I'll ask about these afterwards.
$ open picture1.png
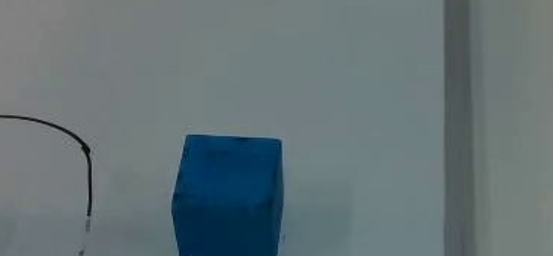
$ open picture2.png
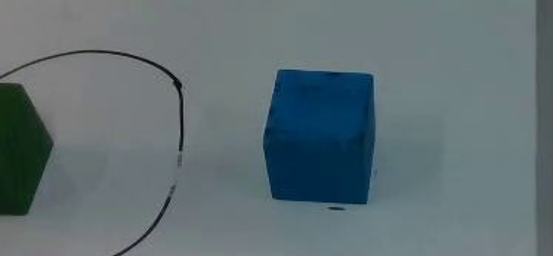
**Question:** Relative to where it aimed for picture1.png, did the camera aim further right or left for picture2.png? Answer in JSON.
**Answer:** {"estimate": "left"}

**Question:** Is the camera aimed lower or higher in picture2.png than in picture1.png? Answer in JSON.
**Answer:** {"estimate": "lower"}

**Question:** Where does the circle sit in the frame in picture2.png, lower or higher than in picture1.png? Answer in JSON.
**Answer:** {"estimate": "higher"}

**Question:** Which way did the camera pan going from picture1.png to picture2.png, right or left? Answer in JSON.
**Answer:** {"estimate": "left"}

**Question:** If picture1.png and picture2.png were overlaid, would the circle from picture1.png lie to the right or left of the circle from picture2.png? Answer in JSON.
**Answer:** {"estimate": "left"}

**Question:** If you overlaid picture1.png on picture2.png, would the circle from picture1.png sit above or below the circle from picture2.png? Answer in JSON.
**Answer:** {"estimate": "below"}

